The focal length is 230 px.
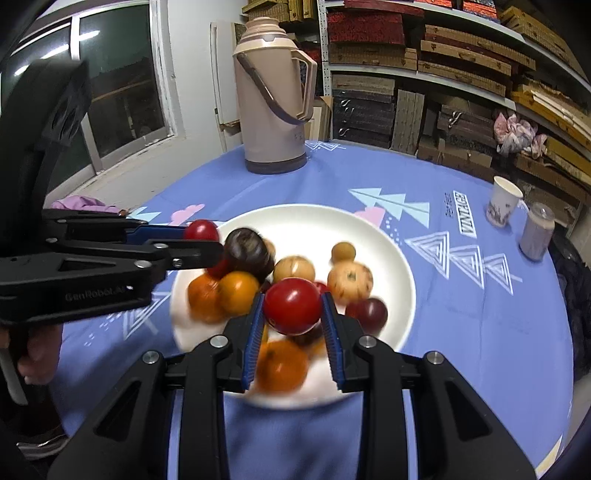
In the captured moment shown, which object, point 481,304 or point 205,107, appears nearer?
point 481,304

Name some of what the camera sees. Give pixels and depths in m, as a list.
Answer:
- plate (369, 229): 0.273 m

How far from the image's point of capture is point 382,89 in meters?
1.01

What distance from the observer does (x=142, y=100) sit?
97.1cm

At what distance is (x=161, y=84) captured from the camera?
0.98 metres

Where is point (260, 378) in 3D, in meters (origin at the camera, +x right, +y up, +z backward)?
(-0.023, -0.101, -0.147)

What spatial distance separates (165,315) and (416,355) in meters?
0.28

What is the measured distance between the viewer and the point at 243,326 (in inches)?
3.57

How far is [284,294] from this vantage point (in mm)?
106

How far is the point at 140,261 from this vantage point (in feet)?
0.26

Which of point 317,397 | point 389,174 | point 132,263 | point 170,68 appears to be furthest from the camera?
point 170,68

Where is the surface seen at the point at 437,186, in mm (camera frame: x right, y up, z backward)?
(331, 129, -427)

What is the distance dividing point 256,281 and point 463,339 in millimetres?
230

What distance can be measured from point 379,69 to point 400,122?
34.2cm

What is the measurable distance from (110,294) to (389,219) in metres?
0.37

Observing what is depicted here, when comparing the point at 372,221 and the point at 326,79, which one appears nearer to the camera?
the point at 372,221

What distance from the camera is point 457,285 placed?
0.760 ft

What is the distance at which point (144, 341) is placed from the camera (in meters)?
0.20
